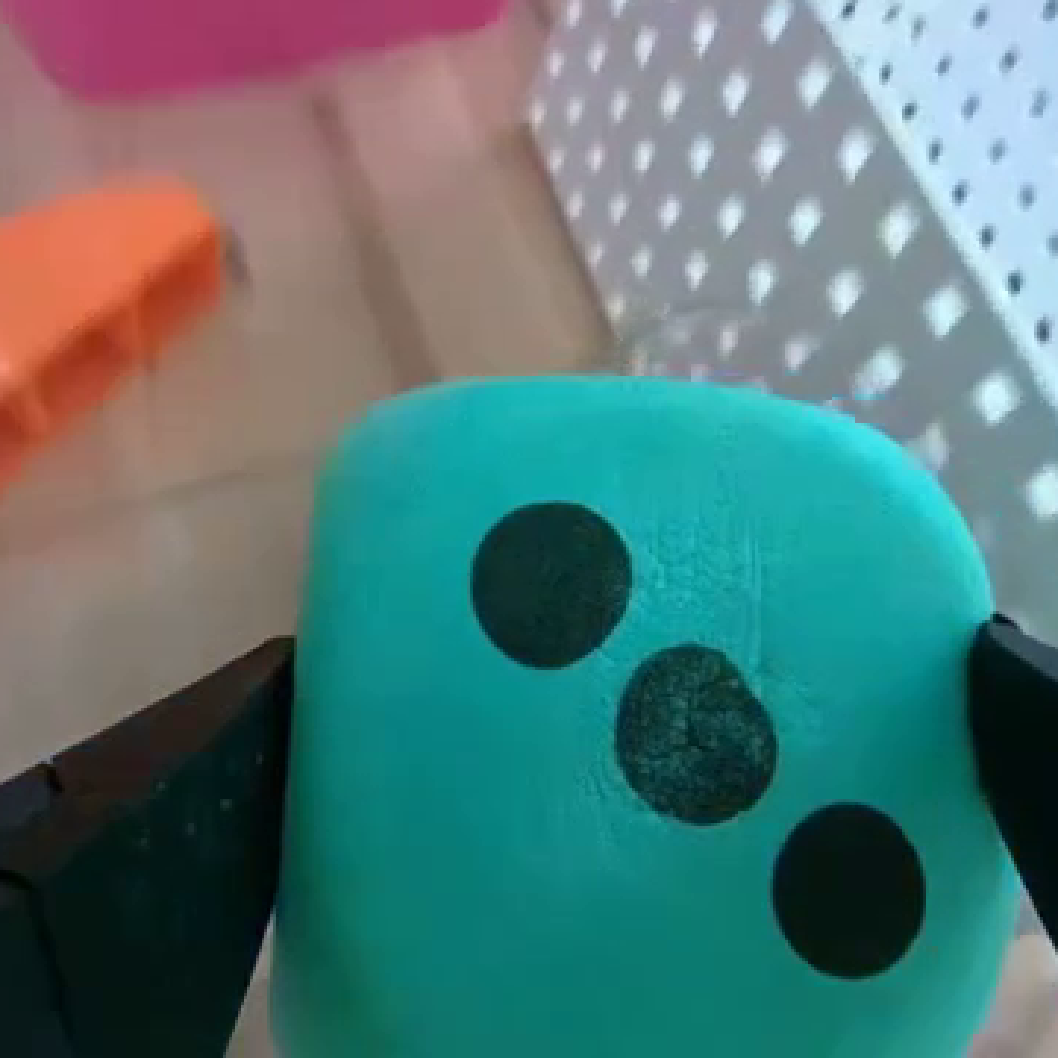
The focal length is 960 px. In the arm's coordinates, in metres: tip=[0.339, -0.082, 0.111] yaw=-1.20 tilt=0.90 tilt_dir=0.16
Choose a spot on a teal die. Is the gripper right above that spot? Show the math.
Teal die: at (633, 747)
Spot straight below the gripper: (662, 687)
Offset right in the image ~ -0.008 m
Offset up in the image ~ -0.011 m
Image right, in the arm's axes = (cos(yaw), sin(yaw)) = (cos(-1.20), sin(-1.20)) = (0.362, -0.932)
Image up, in the arm's axes = (-sin(yaw), cos(yaw)) = (0.932, 0.362)
Move = offset right * image right + offset up * image up = -0.008 * (0.362, -0.932) + (-0.011) * (0.932, 0.362) = (-0.013, 0.003) m
Target = tip + move = (0.339, -0.082) + (-0.013, 0.003) = (0.326, -0.079) m
Length of the move = sqrt((-0.013)**2 + 0.003**2) = 0.013 m
Lined up (within 0.02 m)? 0.013 < 0.02, so yes
